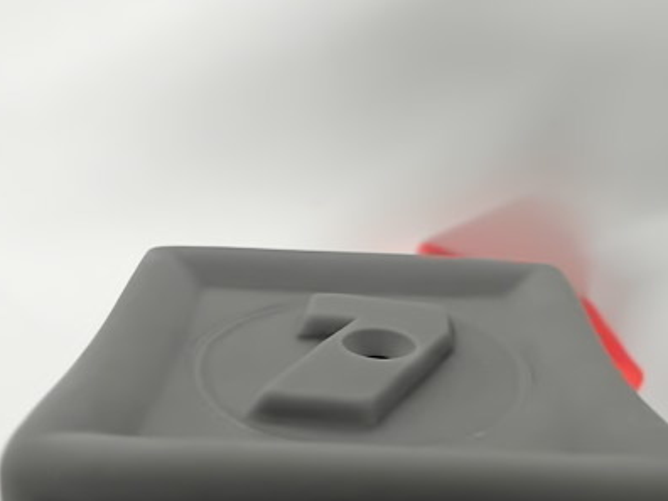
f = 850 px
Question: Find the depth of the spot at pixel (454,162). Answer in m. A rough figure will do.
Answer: The spot at pixel (454,162) lies at roughly 0.24 meters from the camera.

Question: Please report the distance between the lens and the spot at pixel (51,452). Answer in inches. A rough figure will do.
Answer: The spot at pixel (51,452) lies at roughly 3 inches from the camera.

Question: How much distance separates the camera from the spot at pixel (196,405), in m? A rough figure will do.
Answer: In camera coordinates, the spot at pixel (196,405) has a depth of 0.08 meters.

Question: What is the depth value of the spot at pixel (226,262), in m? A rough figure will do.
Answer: The estimated depth of the spot at pixel (226,262) from the camera is 0.10 meters.

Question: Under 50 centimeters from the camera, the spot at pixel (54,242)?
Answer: yes

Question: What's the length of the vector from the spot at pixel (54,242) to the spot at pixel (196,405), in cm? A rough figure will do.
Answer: From the spot at pixel (54,242) to the spot at pixel (196,405) it is 19 centimeters.

